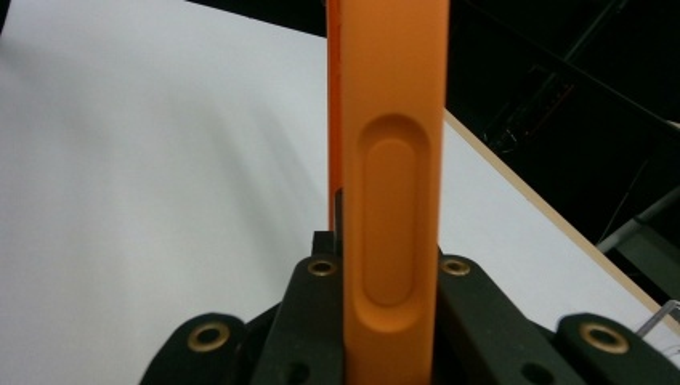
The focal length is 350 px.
| depth at point column 68, row 108 (cm) | 24.0 |
| farther of point column 643, row 218 and point column 194, row 85 | point column 643, row 218 |
| viewer distance to point column 151, row 279 (cm) | 17.5 |
